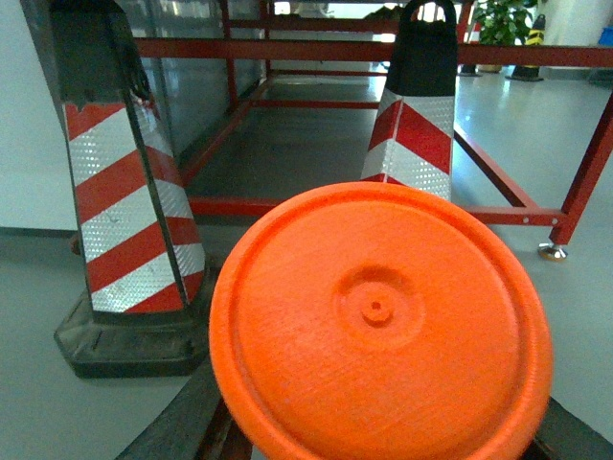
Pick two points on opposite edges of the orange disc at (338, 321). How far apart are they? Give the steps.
Real size ≈ 5.5 cm
Opposite edges: (211, 321), (545, 321)
Size in pixels = 545 − 211 = 334 px
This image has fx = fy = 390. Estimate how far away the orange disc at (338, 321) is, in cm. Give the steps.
Depth = focal length × real size ÷ size in pixels = 390 × 5.5 ÷ 334 = 6.4 cm
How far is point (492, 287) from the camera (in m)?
0.064
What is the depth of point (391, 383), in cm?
6.2
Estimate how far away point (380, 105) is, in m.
0.737
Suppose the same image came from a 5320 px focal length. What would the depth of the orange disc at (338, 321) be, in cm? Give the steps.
Depth = focal length × real size ÷ size in pixels = 5320 × 5.5 ÷ 334 = 87.6 cm
